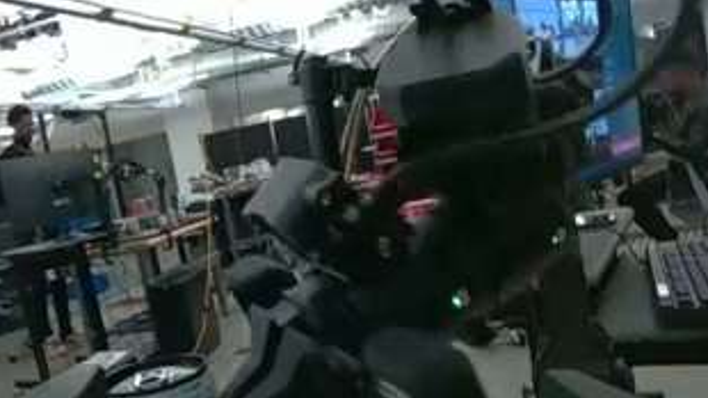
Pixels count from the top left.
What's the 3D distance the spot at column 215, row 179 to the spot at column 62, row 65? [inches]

~55.3 inches

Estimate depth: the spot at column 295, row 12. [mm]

Around 5446 millimetres.

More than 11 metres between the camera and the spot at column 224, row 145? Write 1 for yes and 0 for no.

0

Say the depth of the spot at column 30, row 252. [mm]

The spot at column 30, row 252 sits about 4048 millimetres away.

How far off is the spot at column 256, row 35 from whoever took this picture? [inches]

Approximately 219.0 inches.

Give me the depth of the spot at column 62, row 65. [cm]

It's 533.2 centimetres away.

